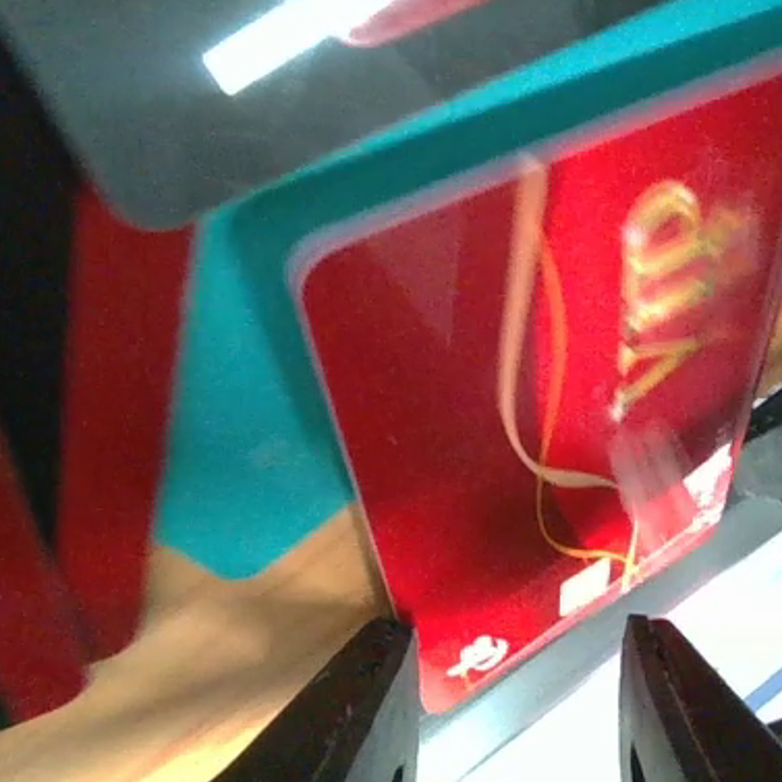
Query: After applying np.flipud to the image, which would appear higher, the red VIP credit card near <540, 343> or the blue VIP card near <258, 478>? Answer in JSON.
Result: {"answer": "the blue VIP card"}
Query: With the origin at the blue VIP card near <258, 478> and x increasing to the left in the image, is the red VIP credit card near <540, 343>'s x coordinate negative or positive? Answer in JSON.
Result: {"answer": "negative"}
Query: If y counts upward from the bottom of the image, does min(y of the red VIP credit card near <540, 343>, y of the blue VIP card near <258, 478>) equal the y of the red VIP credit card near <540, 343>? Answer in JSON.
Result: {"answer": "no"}
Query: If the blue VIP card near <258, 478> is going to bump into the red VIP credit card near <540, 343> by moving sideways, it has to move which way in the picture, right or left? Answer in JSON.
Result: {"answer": "right"}
